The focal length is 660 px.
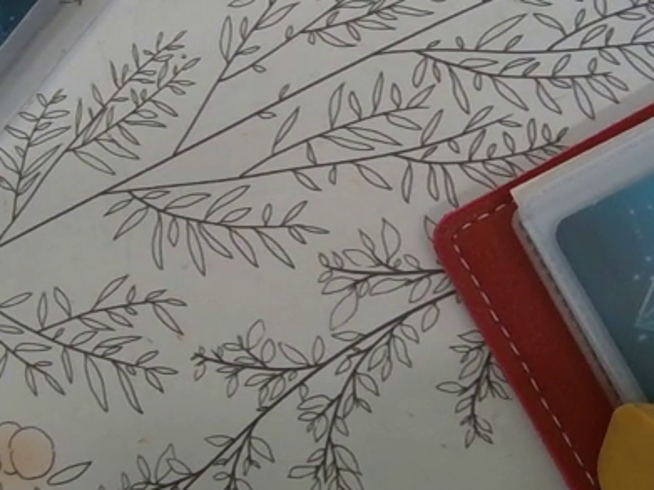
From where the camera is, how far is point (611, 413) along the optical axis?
0.339 ft

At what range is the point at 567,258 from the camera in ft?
0.327

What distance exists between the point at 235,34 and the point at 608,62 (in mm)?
66

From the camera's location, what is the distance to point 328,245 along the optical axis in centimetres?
11.5

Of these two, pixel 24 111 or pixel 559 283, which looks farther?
pixel 24 111

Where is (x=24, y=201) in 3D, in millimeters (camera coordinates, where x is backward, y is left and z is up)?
(-125, 60, 9)

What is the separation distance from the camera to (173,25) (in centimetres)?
12.6

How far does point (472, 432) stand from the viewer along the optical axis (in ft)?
0.352

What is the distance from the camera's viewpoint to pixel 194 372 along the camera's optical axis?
0.378 feet

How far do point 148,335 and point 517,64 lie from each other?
80 mm

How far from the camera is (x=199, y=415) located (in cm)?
11.4

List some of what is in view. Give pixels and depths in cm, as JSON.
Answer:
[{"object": "dark-red card holder", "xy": [531, 331], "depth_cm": 10.6}]

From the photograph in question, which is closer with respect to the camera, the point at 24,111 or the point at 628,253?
the point at 628,253

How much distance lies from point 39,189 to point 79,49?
3.0 cm

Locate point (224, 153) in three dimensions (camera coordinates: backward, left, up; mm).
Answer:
(-120, 19, 17)

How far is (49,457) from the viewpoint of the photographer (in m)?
0.117
